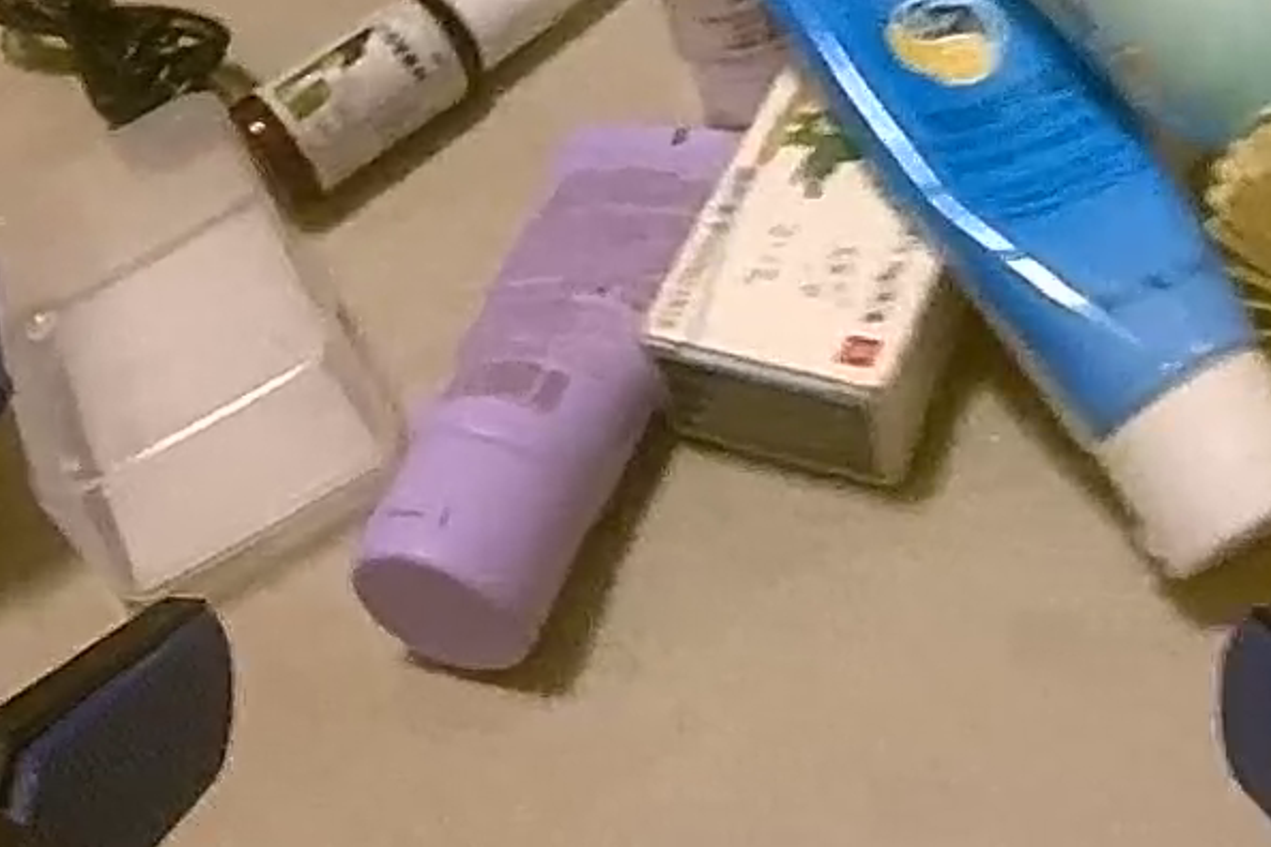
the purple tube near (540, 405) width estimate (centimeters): 3
